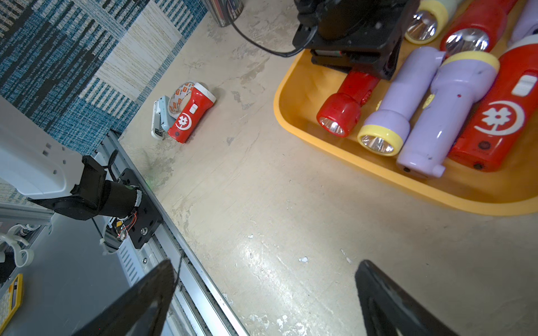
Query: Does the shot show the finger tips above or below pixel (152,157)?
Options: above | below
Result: below
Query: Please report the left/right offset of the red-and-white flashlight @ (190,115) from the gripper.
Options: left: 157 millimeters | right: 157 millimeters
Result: left: 157 millimeters
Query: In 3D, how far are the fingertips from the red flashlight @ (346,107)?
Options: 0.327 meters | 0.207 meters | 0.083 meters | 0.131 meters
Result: 0.207 meters
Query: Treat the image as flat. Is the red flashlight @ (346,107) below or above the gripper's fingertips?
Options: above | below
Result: above
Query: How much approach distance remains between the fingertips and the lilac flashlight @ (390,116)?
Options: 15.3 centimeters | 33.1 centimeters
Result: 15.3 centimeters
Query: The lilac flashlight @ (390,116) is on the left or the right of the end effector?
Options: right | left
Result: right
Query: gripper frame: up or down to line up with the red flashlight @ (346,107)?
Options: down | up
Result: up
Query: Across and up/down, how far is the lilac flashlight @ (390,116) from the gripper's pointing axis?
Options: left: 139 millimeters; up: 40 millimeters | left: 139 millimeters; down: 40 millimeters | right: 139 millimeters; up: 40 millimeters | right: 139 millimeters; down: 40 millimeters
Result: right: 139 millimeters; up: 40 millimeters
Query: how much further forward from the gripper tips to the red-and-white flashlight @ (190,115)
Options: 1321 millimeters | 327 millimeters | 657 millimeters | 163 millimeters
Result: 327 millimeters
